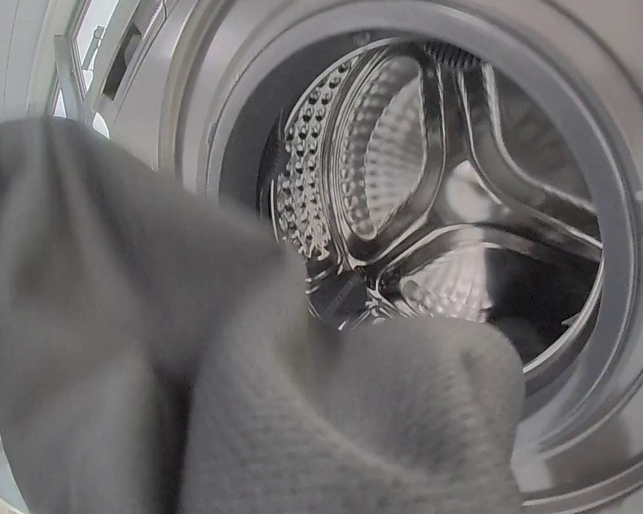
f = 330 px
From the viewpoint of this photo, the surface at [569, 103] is 11cm away.
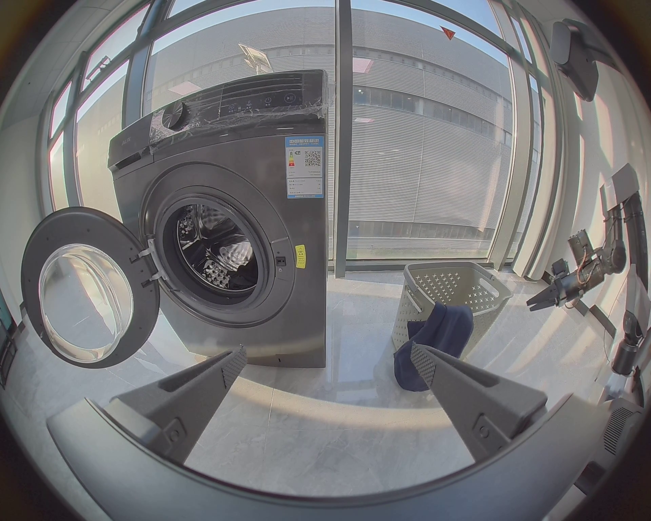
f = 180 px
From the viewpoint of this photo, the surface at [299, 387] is 54cm away.
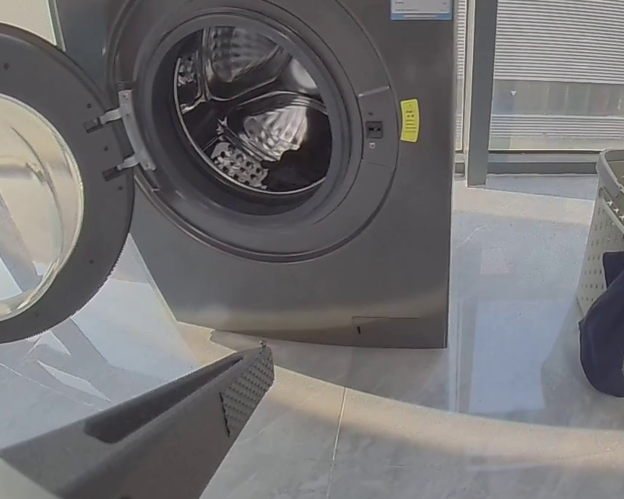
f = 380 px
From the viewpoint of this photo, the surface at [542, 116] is 105cm away.
